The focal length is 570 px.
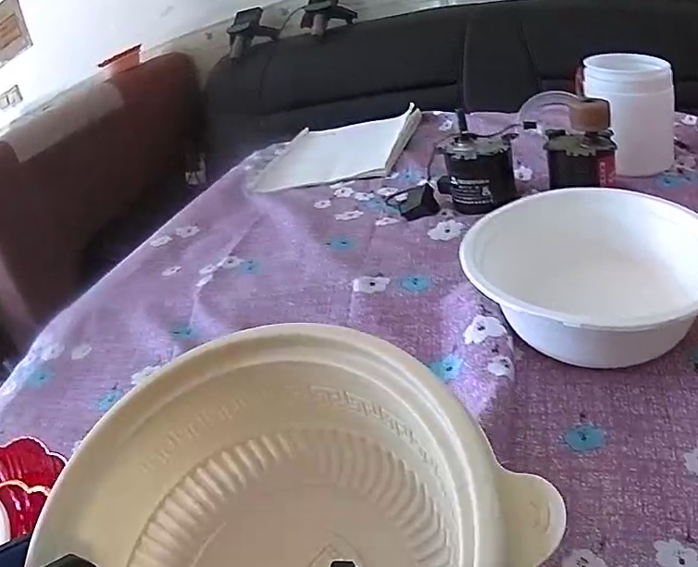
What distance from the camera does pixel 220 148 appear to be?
5.698ft

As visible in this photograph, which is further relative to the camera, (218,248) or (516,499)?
(218,248)

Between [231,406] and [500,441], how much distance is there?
0.129 metres

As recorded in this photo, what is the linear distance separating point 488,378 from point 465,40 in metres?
1.391

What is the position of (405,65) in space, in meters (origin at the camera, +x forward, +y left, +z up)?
(1.505, -0.135, 0.619)

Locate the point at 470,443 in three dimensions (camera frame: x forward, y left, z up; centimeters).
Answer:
(11.7, -2.6, -3.4)

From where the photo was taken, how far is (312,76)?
1.597 m

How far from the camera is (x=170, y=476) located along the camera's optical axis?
0.174 m

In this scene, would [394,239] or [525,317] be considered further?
[394,239]

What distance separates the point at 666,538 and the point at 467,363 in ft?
0.458

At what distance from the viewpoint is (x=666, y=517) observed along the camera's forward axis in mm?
195

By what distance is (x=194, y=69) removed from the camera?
6.317 ft

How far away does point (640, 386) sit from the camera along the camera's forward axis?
0.864 feet

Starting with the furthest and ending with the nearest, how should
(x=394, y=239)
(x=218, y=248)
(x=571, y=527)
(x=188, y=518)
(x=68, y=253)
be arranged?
1. (x=68, y=253)
2. (x=218, y=248)
3. (x=394, y=239)
4. (x=571, y=527)
5. (x=188, y=518)

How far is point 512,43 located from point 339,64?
1.579 ft

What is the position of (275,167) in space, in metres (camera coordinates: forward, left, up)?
(0.715, 0.095, 0.150)

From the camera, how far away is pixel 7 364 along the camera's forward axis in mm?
1356

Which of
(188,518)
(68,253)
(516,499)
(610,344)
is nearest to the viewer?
(516,499)

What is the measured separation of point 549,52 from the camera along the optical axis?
135.3cm

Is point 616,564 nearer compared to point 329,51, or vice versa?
point 616,564

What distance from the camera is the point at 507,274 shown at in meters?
0.326

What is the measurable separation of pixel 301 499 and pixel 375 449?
31mm

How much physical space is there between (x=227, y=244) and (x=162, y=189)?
1220 mm
